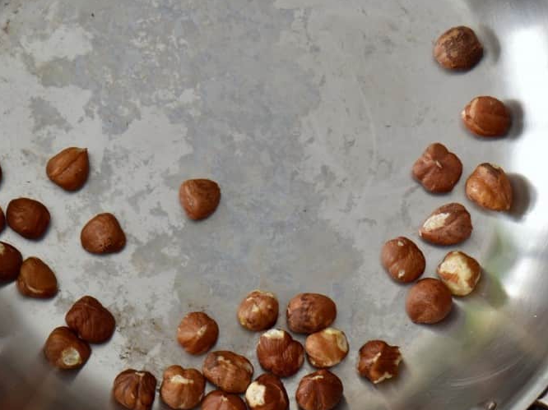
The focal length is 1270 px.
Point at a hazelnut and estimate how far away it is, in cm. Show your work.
Pixel: (438, 169)
Edges: (424, 150), (452, 189)
Span in the image = √((452 - 424)² + (189 - 150)²) = 48 px
Actual span ≈ 1.5 cm
Depth = focal length × actual span / span in the image = 1270 × 1.5 / 48 = 39.7 cm
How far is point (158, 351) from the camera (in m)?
0.388
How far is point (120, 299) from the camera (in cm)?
39.0
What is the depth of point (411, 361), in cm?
39.1
